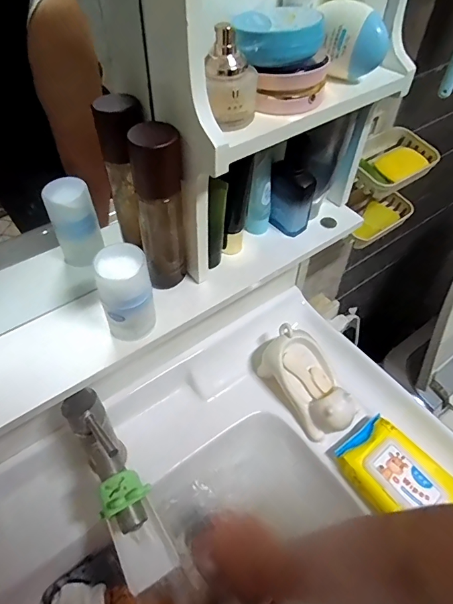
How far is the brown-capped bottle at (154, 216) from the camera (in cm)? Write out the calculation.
Endpoints: (152, 121), (169, 288)
Real size ≈ 15.9 cm
Size in the image = sqrt((169 - 152)^2 + (288 - 121)^2) = 168 px
Focal length ≈ 410 px
Distance from the camera = focal length * real size / size in the image = 410 * 15.9 / 168 = 38.8 cm
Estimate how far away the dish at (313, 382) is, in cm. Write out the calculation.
Endpoints: (270, 340), (345, 430)
Real size ≈ 17.8 cm
Size in the image = sqrt((345 - 270)^2 + (430 - 340)^2) = 117 px
Distance from the camera = focal length * real size / size in the image = 410 * 17.8 / 117 = 62.4 cm
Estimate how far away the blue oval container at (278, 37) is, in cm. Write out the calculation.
Endpoints: (236, 43), (325, 31)
Real size ≈ 7.3 cm
Size in the image = sqrt((325 - 236)^2 + (43 - 31)^2) = 90 px
Distance from the camera = focal length * real size / size in the image = 410 * 7.3 / 90 = 33.3 cm
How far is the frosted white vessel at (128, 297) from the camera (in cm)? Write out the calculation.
Endpoints: (114, 244), (135, 340)
Real size ≈ 9.2 cm
Size in the image = sqrt((135 - 114)^2 + (340 - 244)^2) = 98 px
Distance from the camera = focal length * real size / size in the image = 410 * 9.2 / 98 = 38.5 cm
